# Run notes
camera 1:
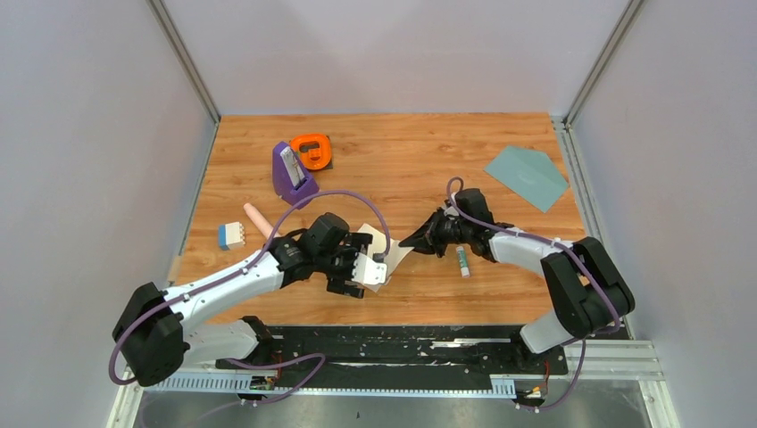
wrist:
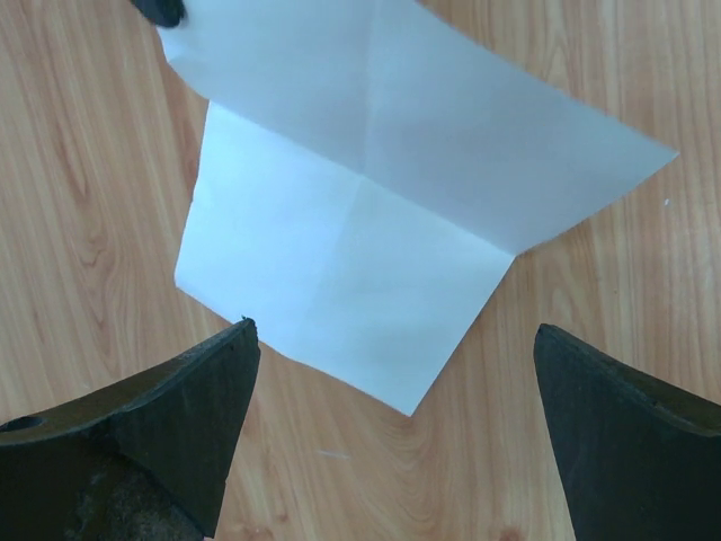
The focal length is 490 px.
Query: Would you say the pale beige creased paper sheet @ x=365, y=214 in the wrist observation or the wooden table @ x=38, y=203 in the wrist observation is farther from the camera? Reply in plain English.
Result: Ranking the pale beige creased paper sheet @ x=365, y=214 in the wrist observation and the wooden table @ x=38, y=203 in the wrist observation by depth, the farther comes out as the wooden table.
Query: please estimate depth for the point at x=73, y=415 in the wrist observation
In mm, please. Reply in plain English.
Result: The camera's distance to the point at x=73, y=415 in the wrist observation comes out to 83 millimeters.
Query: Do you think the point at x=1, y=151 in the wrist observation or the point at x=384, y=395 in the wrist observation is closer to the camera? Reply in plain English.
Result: Between the point at x=1, y=151 in the wrist observation and the point at x=384, y=395 in the wrist observation, the one closer to the camera is the point at x=384, y=395 in the wrist observation.
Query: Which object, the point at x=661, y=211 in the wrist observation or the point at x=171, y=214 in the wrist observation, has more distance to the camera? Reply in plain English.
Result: Between the point at x=661, y=211 in the wrist observation and the point at x=171, y=214 in the wrist observation, the more distant from the lens is the point at x=171, y=214 in the wrist observation.
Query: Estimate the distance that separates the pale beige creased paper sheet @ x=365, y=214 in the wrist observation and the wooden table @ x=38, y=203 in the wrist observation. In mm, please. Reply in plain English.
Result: The straight-line distance between the pale beige creased paper sheet @ x=365, y=214 in the wrist observation and the wooden table @ x=38, y=203 in the wrist observation is 240 millimeters.
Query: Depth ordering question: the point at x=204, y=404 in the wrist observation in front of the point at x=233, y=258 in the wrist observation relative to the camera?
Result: yes
